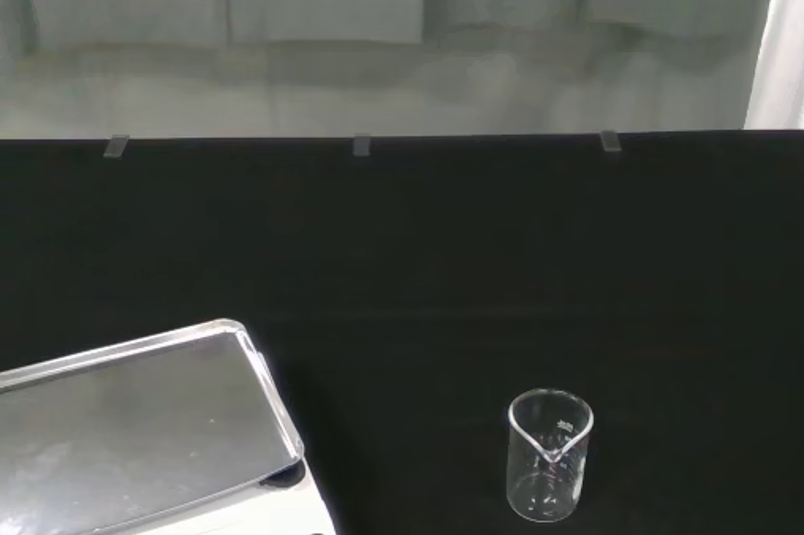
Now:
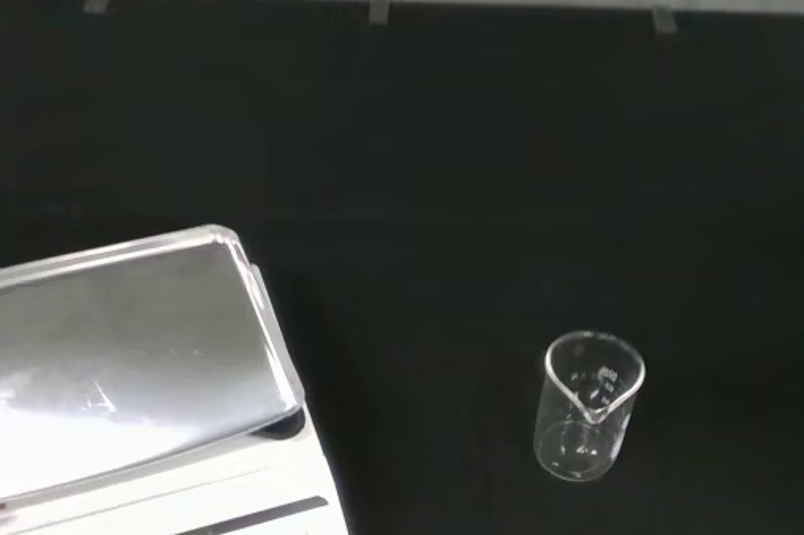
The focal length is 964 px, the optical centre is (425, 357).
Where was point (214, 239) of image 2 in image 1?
[224, 330]
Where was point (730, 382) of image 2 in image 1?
[677, 435]
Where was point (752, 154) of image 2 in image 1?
[690, 247]
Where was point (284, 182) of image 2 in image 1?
[282, 289]
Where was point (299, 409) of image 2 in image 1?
[299, 460]
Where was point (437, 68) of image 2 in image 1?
[414, 190]
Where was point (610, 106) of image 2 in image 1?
[565, 214]
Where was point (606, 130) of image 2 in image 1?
[563, 234]
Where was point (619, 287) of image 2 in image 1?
[578, 361]
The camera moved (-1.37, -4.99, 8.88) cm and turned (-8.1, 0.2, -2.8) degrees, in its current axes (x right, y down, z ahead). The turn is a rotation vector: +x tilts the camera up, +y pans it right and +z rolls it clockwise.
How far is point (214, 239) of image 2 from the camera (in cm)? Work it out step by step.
Same point in image 1: (224, 330)
Lens distortion: small
Without the rotation = (224, 330) rotated by (8.1, -0.2, 2.8) degrees = (222, 182)
Parallax in y = 182 - 239 = -57 px
Pixels from centre = 182 - 357 = -175 px
Depth = (focal length * move down - pixels from centre * move ahead) / parallax = (964 * (-4.99) - (-175) * 8.88) / (-57) = (-4810.36 - (-1554)) / (-57) = -3256.36 / (-57) = 57.1 cm
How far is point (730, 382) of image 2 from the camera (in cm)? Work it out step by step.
Same point in image 1: (677, 435)
Lens distortion: small
Without the rotation = (677, 435) rotated by (8.1, -0.2, 2.8) degrees = (672, 311)
Parallax in y = 311 - 382 = -71 px
Pixels from centre = 311 - 357 = -46 px
Depth = (focal length * move down - pixels from centre * move ahead) / parallax = (964 * (-4.99) - (-46) * 8.88) / (-71) = (-4810.36 - (-408.48)) / (-71) = -4401.88 / (-71) = 62.0 cm
